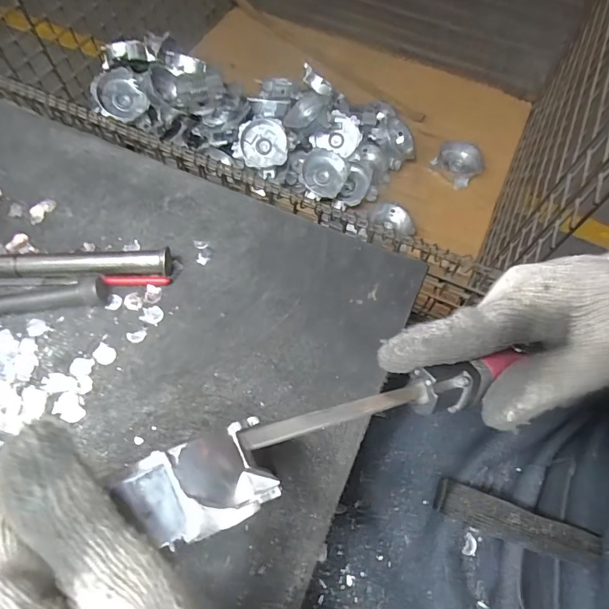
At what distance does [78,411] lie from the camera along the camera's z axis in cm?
33.1

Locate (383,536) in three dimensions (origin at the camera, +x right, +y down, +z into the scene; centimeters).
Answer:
(6.7, 19.8, 36.6)

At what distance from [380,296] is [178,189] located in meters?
0.226

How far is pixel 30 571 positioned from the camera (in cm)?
14.5

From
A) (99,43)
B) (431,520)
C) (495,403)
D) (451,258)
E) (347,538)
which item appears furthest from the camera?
(99,43)

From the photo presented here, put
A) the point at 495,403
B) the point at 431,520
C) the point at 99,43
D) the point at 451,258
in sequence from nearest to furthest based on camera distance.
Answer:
the point at 495,403 < the point at 431,520 < the point at 451,258 < the point at 99,43

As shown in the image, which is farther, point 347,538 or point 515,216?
point 515,216

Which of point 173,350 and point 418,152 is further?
point 418,152

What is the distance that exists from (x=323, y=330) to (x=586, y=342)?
0.631 ft

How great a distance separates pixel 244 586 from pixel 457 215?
118.4cm

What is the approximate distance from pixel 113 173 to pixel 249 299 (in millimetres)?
204

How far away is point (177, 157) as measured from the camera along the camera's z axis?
835mm

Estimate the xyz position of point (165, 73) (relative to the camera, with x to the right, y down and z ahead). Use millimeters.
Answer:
(-374, -624, 1157)

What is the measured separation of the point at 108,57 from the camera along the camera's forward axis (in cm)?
118.3

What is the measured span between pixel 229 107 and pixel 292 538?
1.096 metres

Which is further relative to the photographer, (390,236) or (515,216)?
(515,216)

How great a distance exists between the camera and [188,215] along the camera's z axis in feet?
1.363

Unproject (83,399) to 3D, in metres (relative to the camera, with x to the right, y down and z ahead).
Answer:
(-0.173, 0.074, 0.336)

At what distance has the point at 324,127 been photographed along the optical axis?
116.7 centimetres

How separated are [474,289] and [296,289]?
472 millimetres

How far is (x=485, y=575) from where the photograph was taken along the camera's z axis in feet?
1.041

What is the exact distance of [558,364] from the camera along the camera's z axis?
0.734 feet

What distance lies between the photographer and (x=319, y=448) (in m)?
0.322
